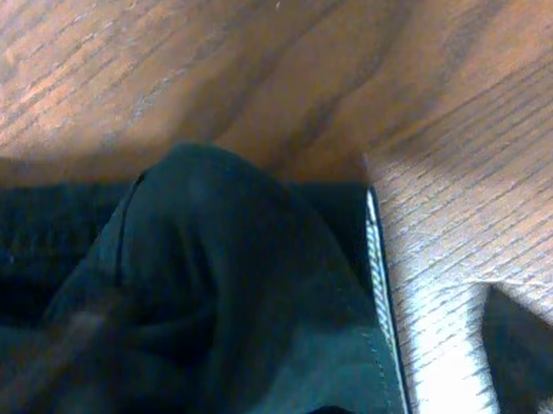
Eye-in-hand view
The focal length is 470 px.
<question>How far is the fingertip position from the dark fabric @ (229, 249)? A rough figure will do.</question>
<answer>59 mm</answer>
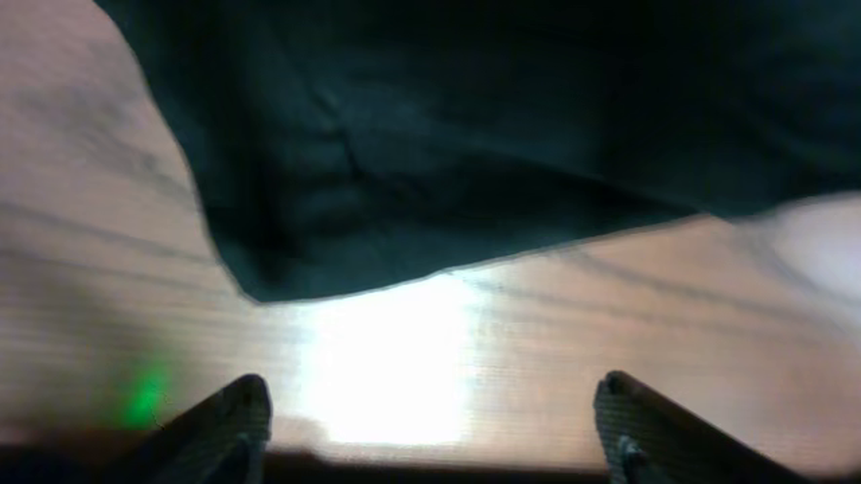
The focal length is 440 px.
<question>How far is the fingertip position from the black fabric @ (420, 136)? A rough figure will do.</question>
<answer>69 mm</answer>
